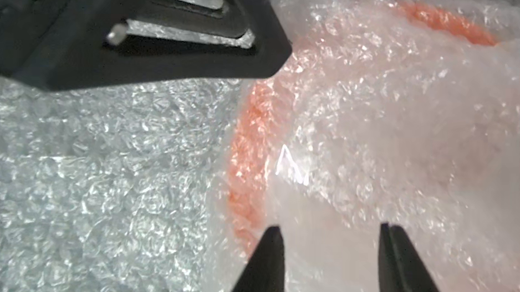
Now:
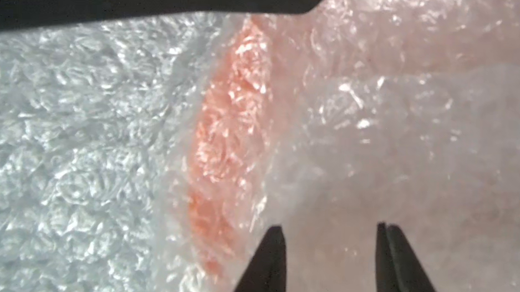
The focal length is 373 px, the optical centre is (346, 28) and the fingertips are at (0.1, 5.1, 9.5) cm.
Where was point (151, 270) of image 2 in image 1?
[204, 262]
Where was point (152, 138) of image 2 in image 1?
[203, 163]
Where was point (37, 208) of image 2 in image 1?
[130, 217]
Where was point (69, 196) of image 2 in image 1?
[149, 208]
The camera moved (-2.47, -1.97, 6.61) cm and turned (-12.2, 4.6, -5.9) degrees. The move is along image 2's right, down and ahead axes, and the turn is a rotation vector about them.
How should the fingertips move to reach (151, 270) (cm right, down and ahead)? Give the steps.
Same point in image 1: (204, 262)
Lens distortion: small
Corrected for the turn = (204, 262) rotated by (12.2, -4.6, 5.9) degrees = (166, 153)
Disparity in y = 153 - 270 = -117 px
Pixels from centre = 153 - 28 = 125 px
Depth = (focal length * move down - pixels from centre * move ahead) / disparity = (373 * (-1.97) - 125 * 6.61) / (-117) = (-734.81 - 826.25) / (-117) = -1561.06 / (-117) = 13.3 cm
Right of the camera: about -7.0 cm
Down from the camera: about 8.1 cm
Offset = (right, down, depth) - fingertips = (-7.0, 8.1, 13.3) - (0.1, 5.1, 9.5) = (-7.1, 3.0, 3.8) cm
Between the fingers? no
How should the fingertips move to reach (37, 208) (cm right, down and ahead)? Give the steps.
Same point in image 1: (130, 217)
Lens distortion: small
Corrected for the turn = (130, 217) rotated by (12.2, -4.6, 5.9) degrees = (92, 109)
Disparity in y = 109 - 208 = -99 px
Pixels from centre = 109 - 28 = 81 px
Depth = (focal length * move down - pixels from centre * move ahead) / disparity = (373 * (-1.97) - 81 * 6.61) / (-99) = (-734.81 - 535.41) / (-99) = -1270.22 / (-99) = 12.8 cm
Right of the camera: about -10.6 cm
Down from the camera: about 5.8 cm
Offset = (right, down, depth) - fingertips = (-10.6, 5.8, 12.8) - (0.1, 5.1, 9.5) = (-10.7, 0.7, 3.3) cm
Between the fingers? no
